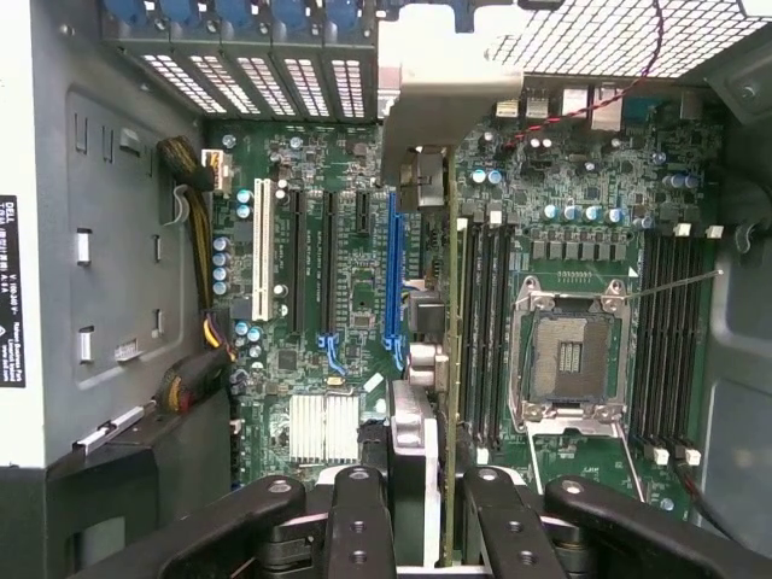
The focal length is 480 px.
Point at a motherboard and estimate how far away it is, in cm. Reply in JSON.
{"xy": [583, 220], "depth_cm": 29.9}
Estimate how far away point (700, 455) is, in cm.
29.7
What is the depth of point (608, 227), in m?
0.30
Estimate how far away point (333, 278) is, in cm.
29.4
